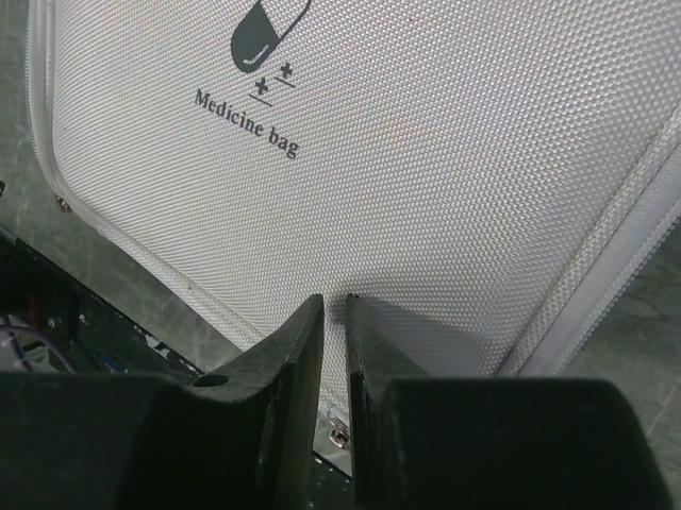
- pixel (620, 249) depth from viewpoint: 0.102 meters
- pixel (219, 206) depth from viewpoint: 0.165 meters
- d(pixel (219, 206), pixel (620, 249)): 0.135 meters
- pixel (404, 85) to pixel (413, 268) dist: 0.054 meters
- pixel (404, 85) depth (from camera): 0.119 meters
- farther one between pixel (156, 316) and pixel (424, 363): pixel (156, 316)
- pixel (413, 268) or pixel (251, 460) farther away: pixel (413, 268)
